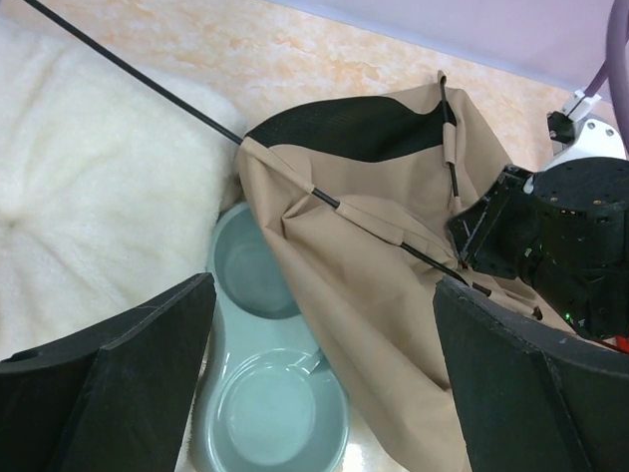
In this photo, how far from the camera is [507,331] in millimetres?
90

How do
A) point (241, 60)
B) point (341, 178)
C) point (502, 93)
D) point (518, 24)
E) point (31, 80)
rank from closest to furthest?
point (31, 80)
point (341, 178)
point (241, 60)
point (518, 24)
point (502, 93)

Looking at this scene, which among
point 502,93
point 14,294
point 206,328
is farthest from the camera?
point 502,93

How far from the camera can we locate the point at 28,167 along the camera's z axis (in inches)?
12.29

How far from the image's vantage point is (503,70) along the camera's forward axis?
688mm

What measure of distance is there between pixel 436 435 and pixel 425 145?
354mm

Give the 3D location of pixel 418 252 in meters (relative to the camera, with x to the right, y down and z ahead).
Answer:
(0.099, 0.016, 0.371)

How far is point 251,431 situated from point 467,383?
1.064 feet

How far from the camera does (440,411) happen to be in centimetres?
30.9

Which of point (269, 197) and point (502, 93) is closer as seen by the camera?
point (269, 197)

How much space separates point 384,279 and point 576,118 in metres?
0.20

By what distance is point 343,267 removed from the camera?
0.34m

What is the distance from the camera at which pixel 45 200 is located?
0.32 metres

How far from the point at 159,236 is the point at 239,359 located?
13.2 centimetres

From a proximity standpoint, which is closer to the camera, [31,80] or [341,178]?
[31,80]

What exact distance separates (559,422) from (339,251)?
27.8cm

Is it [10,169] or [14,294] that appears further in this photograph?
[10,169]

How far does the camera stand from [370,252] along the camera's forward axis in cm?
34.5

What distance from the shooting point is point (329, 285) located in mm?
338

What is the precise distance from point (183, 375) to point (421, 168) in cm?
45.0

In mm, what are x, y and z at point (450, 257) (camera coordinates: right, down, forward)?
(134, 22, 381)

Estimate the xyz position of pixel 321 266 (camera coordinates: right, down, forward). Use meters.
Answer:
(0.006, 0.027, 0.347)

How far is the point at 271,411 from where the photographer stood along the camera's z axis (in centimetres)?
39.2
